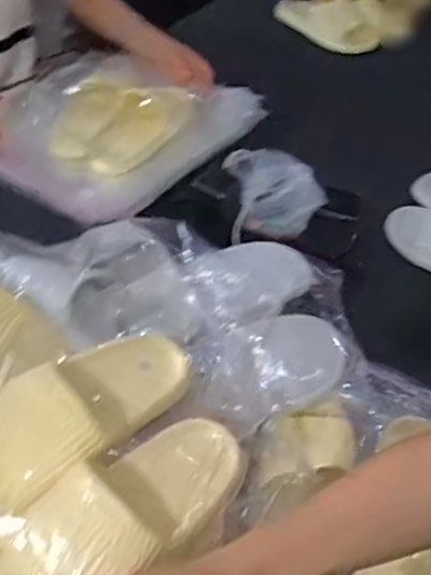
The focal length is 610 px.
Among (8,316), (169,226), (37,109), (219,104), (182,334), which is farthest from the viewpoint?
(219,104)

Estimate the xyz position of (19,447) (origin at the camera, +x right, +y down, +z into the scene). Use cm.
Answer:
(-14.7, 12.1, 47.4)

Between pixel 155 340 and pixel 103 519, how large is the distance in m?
0.191

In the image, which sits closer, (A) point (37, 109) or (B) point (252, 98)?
(A) point (37, 109)

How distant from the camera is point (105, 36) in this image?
130.5 cm

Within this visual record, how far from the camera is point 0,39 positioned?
1191mm

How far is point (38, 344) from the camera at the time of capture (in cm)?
61.7

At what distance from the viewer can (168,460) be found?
52.0 centimetres

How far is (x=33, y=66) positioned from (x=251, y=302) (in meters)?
0.818

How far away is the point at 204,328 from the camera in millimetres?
689

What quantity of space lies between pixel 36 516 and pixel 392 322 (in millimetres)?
632

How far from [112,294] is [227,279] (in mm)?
139

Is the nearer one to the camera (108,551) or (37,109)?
(108,551)

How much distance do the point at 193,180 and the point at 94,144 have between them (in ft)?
0.932

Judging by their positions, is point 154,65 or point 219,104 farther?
point 154,65

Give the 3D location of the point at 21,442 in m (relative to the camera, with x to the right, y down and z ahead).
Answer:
(-0.147, 0.117, 0.476)

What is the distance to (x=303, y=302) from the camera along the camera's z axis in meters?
0.706

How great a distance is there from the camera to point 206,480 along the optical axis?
0.516 m

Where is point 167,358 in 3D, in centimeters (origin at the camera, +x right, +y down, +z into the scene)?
(-4.6, 6.8, 59.7)

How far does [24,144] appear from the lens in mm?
959

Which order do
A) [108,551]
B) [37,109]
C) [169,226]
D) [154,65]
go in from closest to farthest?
[108,551], [169,226], [37,109], [154,65]

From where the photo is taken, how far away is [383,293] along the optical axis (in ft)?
2.948

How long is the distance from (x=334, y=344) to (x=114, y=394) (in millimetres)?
263
